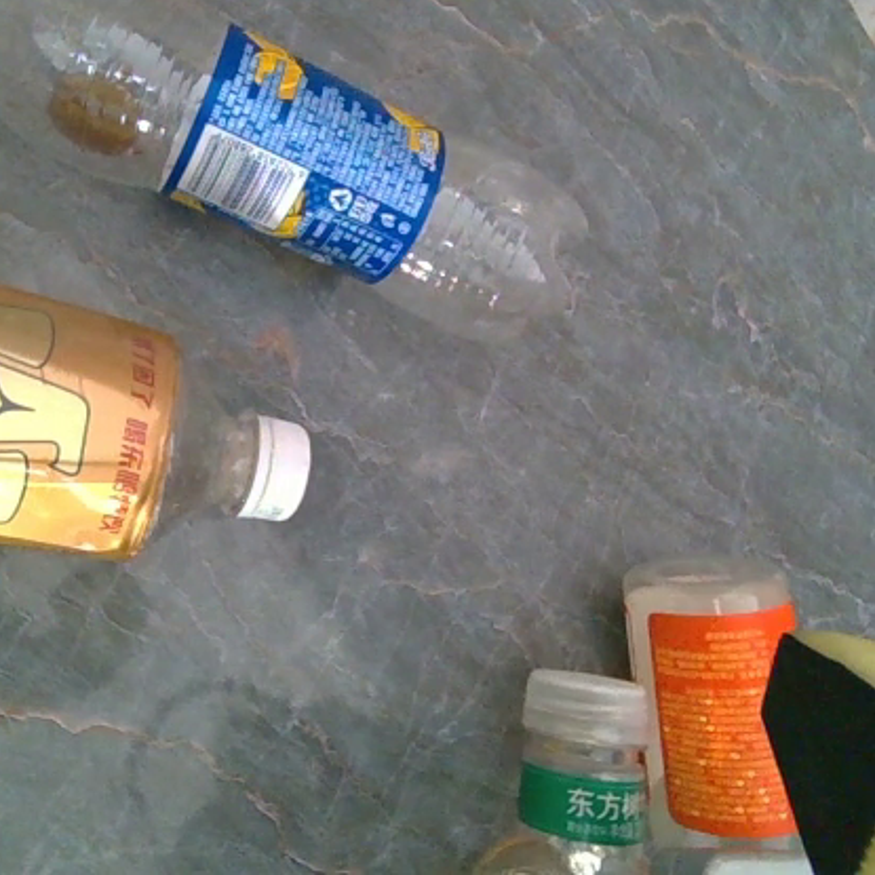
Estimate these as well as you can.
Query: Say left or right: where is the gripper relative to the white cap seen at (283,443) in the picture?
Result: Right.
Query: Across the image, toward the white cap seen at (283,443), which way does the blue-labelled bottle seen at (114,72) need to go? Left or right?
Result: Right.
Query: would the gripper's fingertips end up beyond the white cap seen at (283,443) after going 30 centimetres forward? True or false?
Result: True.
